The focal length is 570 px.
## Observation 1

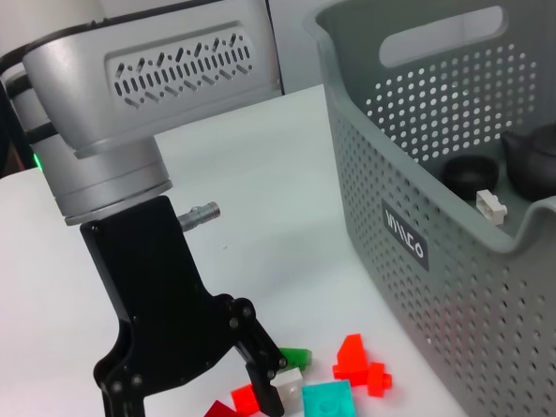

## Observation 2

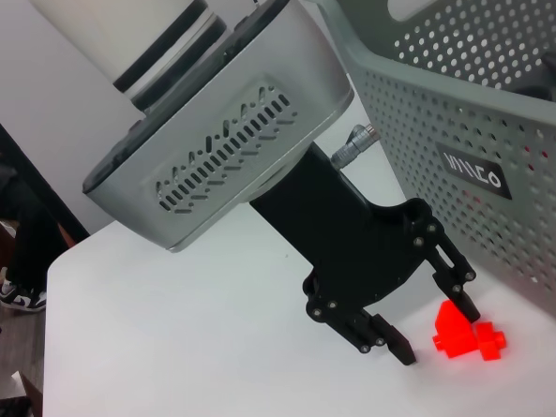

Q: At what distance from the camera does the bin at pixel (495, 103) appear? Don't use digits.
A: Twenty-three centimetres.
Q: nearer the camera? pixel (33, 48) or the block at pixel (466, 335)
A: The block at pixel (466, 335).
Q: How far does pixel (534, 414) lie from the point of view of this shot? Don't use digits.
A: Twenty-nine centimetres.
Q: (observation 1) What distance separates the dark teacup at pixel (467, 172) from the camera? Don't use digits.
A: Fifty-two centimetres.
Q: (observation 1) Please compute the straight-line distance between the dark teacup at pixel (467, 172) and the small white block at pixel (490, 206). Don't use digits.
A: Five centimetres.
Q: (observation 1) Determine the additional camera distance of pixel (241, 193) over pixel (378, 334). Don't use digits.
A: Nineteen centimetres.
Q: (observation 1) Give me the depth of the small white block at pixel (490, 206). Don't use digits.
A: Forty-eight centimetres.
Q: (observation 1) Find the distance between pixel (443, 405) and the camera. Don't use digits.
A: Thirty-five centimetres.
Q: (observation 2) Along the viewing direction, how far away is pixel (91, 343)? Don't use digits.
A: Fifty-four centimetres.
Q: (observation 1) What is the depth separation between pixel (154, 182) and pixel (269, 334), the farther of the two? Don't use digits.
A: Fifteen centimetres.
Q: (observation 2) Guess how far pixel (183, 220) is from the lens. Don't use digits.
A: Twenty-three centimetres.
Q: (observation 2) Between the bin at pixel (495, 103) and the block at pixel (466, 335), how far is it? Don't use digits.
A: Sixteen centimetres.
